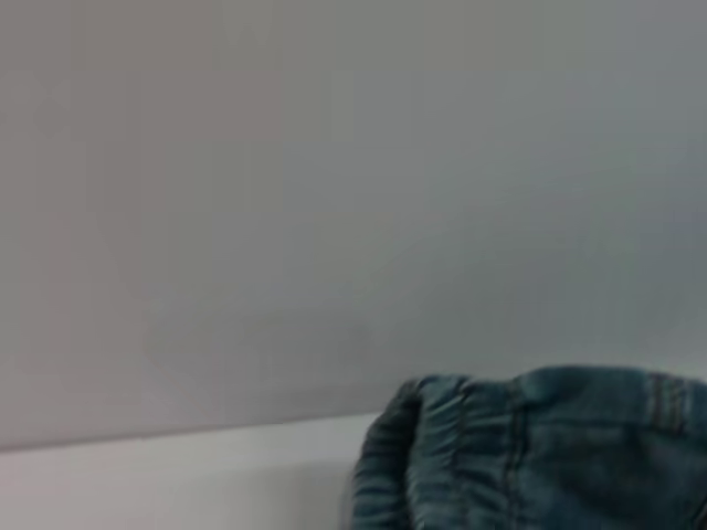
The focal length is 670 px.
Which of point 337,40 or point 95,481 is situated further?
point 95,481

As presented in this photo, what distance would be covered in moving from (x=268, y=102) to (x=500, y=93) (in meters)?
0.091

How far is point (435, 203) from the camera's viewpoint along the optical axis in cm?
28.8

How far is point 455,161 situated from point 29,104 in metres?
0.159

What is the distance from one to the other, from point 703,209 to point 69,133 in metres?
0.281

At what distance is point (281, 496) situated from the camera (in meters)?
0.310

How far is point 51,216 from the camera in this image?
9.88 inches

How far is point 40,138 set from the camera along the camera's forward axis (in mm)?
232

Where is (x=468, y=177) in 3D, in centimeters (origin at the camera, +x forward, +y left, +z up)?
(28.4, -5.2, 3.8)

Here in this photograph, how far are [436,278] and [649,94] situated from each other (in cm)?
11.7

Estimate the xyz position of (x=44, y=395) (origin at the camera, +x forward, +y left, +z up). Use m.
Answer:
(0.302, 0.134, -0.057)

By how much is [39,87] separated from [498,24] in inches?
6.32

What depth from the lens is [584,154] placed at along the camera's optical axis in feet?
0.953

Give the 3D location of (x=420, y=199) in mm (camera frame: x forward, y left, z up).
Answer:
(284, -31, 29)

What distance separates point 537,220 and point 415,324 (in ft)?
0.246

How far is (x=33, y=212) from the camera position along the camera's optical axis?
0.814ft

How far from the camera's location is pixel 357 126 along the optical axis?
257mm

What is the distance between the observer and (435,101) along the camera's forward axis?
25.9 cm

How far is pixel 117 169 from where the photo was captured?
245mm

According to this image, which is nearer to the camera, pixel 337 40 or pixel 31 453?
pixel 337 40

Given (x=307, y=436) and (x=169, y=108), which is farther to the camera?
(x=307, y=436)
